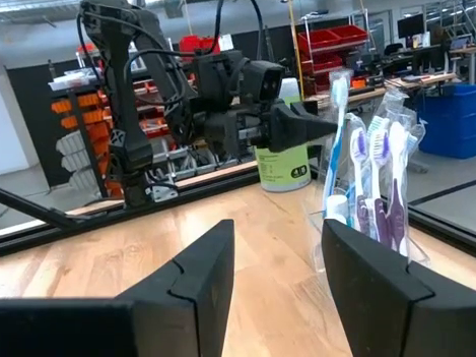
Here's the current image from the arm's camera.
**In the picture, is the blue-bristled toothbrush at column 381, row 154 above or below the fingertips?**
Above

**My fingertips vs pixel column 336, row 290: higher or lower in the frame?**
Higher

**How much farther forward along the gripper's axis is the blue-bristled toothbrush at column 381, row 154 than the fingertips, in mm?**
157 mm

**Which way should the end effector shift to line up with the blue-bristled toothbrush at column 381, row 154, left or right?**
Right

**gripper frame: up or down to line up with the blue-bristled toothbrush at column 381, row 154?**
Down

